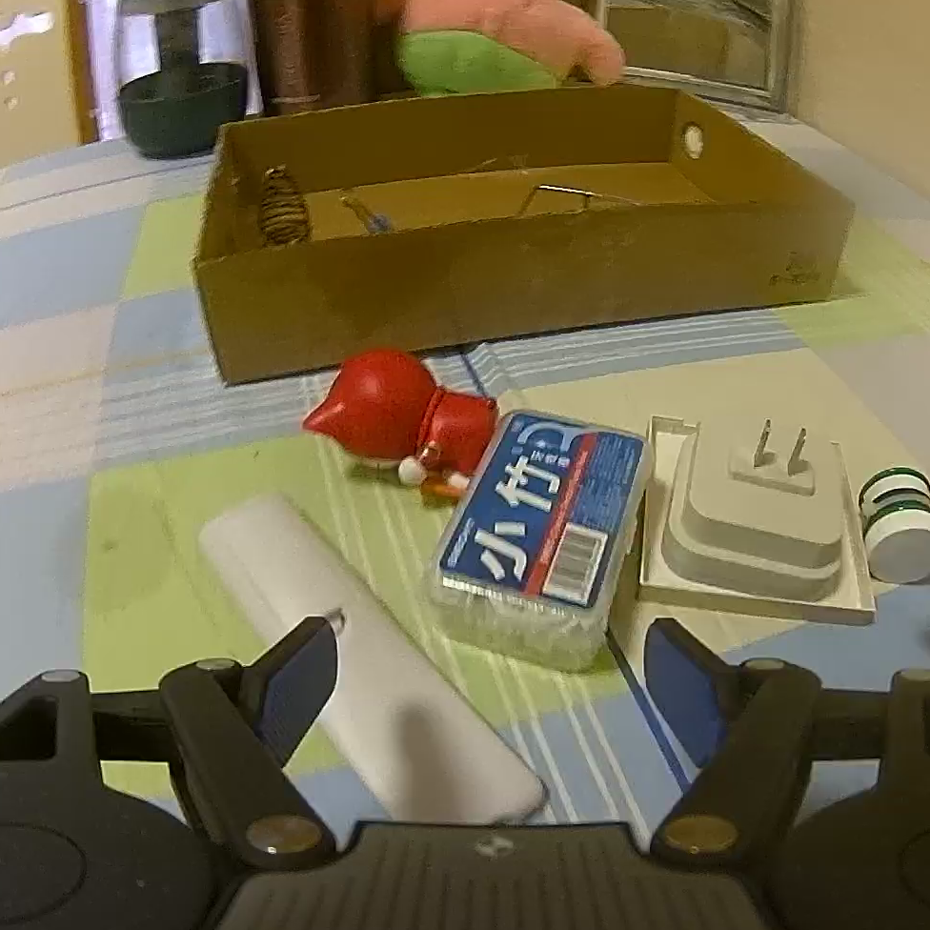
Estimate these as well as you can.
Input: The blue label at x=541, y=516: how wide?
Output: Probably around 5.0 centimetres.
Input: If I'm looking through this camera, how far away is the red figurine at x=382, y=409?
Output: 25.3 centimetres or so.
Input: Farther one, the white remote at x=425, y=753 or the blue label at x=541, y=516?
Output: The blue label, by depth.
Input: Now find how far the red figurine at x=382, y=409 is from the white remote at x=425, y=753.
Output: approx 12.2 centimetres
